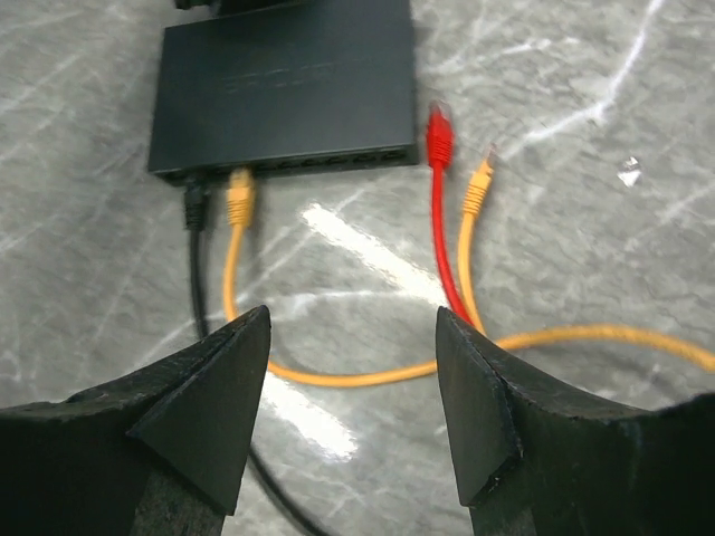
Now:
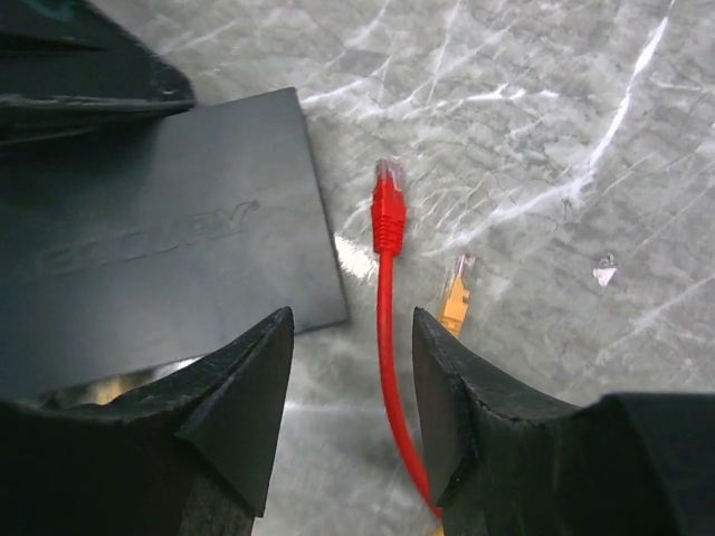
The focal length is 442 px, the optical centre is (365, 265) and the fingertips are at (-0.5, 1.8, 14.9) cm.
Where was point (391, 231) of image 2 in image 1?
[441, 147]
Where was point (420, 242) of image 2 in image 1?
[466, 162]
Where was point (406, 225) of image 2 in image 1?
[454, 150]
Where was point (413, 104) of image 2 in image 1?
[458, 61]
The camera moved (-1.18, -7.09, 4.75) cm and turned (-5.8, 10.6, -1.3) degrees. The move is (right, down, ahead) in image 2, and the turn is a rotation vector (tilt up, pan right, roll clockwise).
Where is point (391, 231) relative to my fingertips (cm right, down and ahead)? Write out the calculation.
In image 1: (441, 147)
Lens distortion: small
With the camera's turn undone = (441, 147) rotated by (5.8, -10.6, 1.3) degrees = (363, 101)
Shift in y = 101 - 231 = -130 px
Pixels from centre = 101 - 265 = -164 px
Depth = (focal length * move down - pixels from centre * move ahead) / shift = (442 * (-7.09) - (-164) * 4.75) / (-130) = (-3133.78 - (-779)) / (-130) = -2354.78 / (-130) = 18.1 cm
Right of the camera = (x - centre x) * depth / focal length = (391 - 365) * 18.1 / 442 = 1.1 cm
Down from the camera = (y - centre y) * depth / focal length = (231 - 265) * 18.1 / 442 = -1.4 cm
Offset = (right, down, depth) - fingertips = (1.1, -1.4, 18.1) - (-0.5, 1.8, 14.9) = (1.6, -3.2, 3.2) cm
Would the fingertips close on that exact spot? no
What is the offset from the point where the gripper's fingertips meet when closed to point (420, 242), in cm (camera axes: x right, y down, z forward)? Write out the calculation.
In image 1: (466, 162)
Lens distortion: small
With the camera's turn undone = (466, 162) rotated by (5.8, -10.6, 1.3) degrees = (387, 118)
Shift in y = 118 - 242 = -124 px
Pixels from centre = 118 - 265 = -147 px
Depth = (focal length * move down - pixels from centre * move ahead) / shift = (442 * (-7.09) - (-147) * 4.75) / (-124) = (-3133.78 - (-698.25)) / (-124) = -2435.53 / (-124) = 19.6 cm
Right of the camera = (x - centre x) * depth / focal length = (420 - 365) * 19.6 / 442 = 2.4 cm
Down from the camera = (y - centre y) * depth / focal length = (242 - 265) * 19.6 / 442 = -1.0 cm
Offset = (right, down, depth) - fingertips = (2.4, -1.0, 19.6) - (-0.5, 1.8, 14.9) = (2.9, -2.8, 4.7) cm
Would the fingertips close on that exact spot? no
